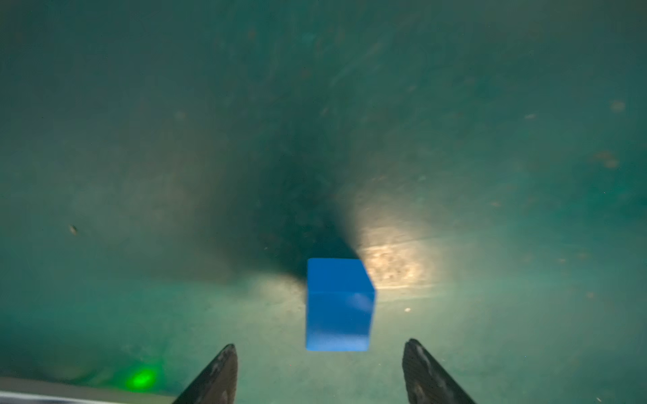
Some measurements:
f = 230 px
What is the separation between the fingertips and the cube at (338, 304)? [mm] Around 19 millimeters
